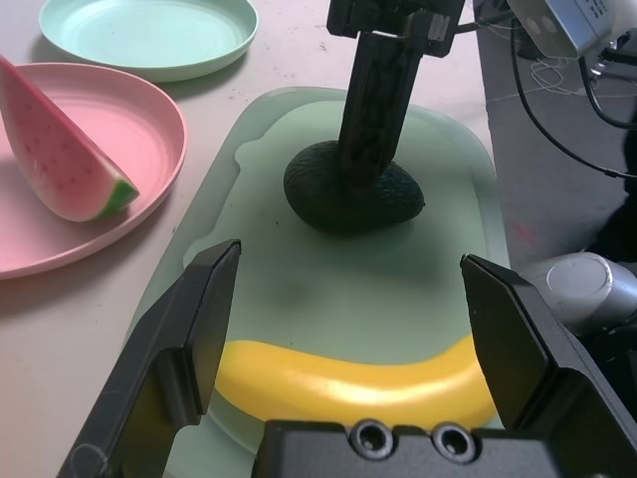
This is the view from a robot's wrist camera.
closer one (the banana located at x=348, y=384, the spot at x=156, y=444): the spot at x=156, y=444
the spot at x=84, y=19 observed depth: 39cm
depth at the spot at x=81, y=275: 23cm
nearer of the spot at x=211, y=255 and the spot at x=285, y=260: the spot at x=211, y=255
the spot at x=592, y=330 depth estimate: 38cm
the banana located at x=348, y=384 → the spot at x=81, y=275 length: 17cm
